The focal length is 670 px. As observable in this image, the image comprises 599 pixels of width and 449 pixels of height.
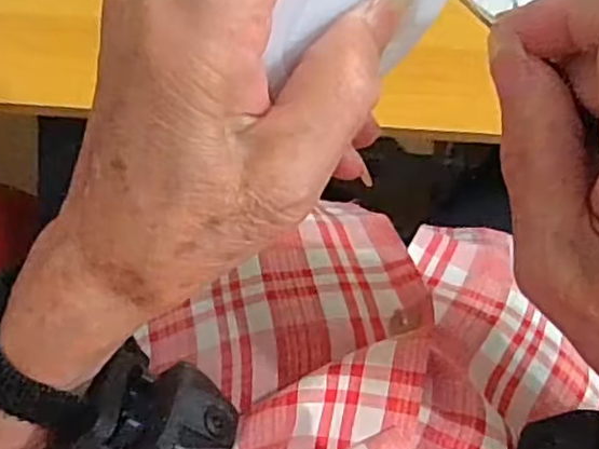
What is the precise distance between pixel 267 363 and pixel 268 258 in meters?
0.05

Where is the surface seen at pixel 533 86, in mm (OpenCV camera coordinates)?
(62, -35, 180)

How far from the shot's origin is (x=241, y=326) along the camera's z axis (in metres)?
0.27

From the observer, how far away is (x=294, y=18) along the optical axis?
0.573 ft

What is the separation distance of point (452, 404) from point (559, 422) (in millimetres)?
38

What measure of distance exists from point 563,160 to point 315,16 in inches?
2.88

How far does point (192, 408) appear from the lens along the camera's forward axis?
21.5 cm

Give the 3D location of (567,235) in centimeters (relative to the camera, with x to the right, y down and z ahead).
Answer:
(7.0, 0.4, 17.3)

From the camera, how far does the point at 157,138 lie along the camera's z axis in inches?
6.38

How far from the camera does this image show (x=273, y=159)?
170mm

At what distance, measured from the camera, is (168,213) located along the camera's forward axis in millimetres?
169

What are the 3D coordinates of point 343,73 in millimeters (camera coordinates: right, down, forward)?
(11, -36, 174)

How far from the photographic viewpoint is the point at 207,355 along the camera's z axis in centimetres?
26.6

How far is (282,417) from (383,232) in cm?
12.1

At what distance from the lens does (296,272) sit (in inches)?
11.38

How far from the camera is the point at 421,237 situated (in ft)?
1.02

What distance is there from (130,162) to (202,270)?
0.03 metres
